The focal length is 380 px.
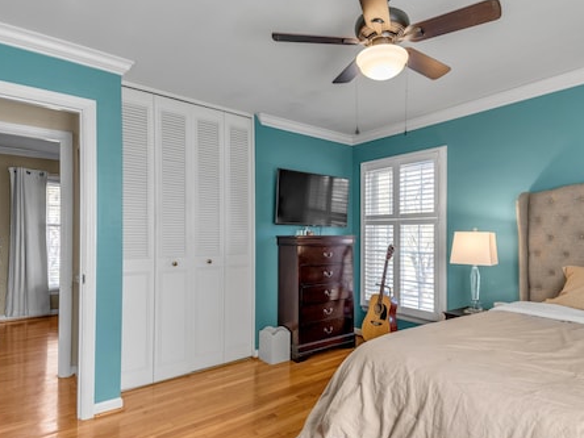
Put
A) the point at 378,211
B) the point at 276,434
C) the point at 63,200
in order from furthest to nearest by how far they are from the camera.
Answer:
the point at 378,211 > the point at 63,200 > the point at 276,434

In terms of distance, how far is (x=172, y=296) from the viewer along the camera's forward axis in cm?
346

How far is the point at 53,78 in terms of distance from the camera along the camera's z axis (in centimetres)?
271

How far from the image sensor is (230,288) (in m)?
3.77

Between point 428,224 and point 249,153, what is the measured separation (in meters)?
1.95

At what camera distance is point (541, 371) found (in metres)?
1.19

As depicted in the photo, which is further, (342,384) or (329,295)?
(329,295)

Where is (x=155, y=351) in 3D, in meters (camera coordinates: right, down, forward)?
(-1.12, 1.12, 3.33)

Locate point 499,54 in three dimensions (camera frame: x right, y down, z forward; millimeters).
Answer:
(1399, -1106, 2421)

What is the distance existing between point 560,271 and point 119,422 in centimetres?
328

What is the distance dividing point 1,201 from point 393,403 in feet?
20.8

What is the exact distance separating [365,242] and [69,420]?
313cm

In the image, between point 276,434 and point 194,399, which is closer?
point 276,434

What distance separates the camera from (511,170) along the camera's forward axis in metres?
3.02

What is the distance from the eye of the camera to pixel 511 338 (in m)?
1.60

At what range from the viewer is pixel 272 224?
13.3 feet

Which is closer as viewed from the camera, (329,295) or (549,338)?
(549,338)

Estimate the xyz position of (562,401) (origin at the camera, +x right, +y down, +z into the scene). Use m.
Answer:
(0.78, 0.53, 0.98)

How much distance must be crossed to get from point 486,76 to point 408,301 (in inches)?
89.1

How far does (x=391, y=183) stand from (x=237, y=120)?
177cm

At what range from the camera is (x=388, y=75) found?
69.6 inches

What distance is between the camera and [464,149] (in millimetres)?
3399

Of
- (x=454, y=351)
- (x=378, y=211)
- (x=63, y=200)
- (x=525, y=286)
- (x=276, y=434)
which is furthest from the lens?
(x=378, y=211)
